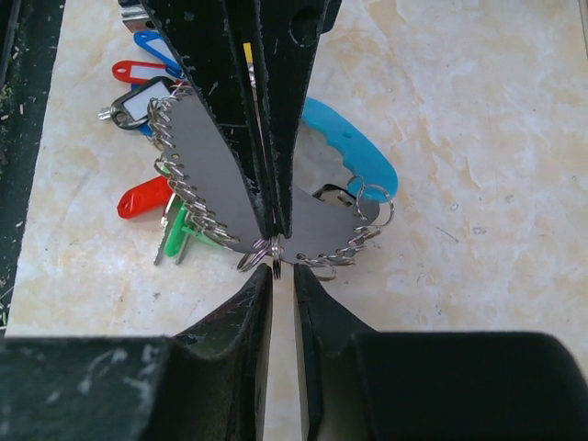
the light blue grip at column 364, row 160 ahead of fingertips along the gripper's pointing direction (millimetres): 80
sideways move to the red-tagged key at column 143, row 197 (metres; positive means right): -0.090
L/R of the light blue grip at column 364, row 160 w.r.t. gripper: right
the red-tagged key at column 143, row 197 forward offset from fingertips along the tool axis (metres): 0.076
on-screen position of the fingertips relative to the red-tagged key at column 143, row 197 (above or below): below
